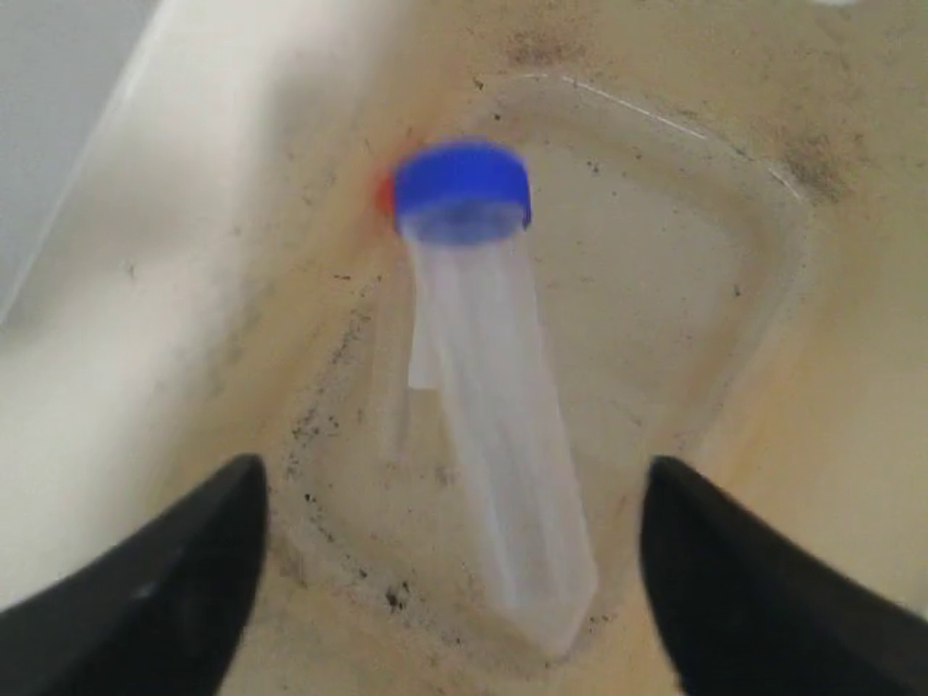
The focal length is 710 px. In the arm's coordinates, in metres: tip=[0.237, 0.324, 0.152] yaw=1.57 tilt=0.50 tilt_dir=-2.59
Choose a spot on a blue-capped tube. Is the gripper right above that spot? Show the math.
Blue-capped tube: pixel (493, 437)
Going straight down, the gripper lands at: (566, 429)
Error right in the image: about -0.027 m
Error up in the image: about -0.004 m
Image right, in the arm's axes = (cos(yaw), sin(yaw)) = (cos(1.57), sin(1.57)) = (0.001, 1.000)
Image up, in the arm's axes = (-sin(yaw), cos(yaw)) = (-1.000, 0.001)
Move = error right * image right + error up * image up = -0.027 * (0.001, 1.000) + (-0.004) * (-1.000, 0.001) = (0.004, -0.027) m
Target = tip + move = (0.237, 0.324) + (0.004, -0.027) = (0.241, 0.297) m
Distance to move = sqrt(0.004^2 + (-0.027)^2) = 0.027 m
Lined up (within 0.02 m)? 0.027 >= 0.02, so no
